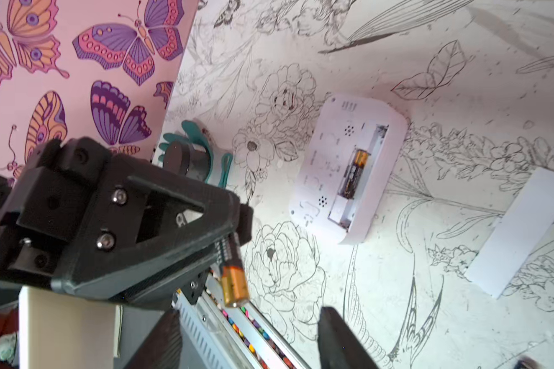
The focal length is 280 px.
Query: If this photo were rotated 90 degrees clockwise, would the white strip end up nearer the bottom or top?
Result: Bottom
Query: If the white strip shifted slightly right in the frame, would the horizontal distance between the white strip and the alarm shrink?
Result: No
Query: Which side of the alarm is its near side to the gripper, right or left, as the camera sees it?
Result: Left
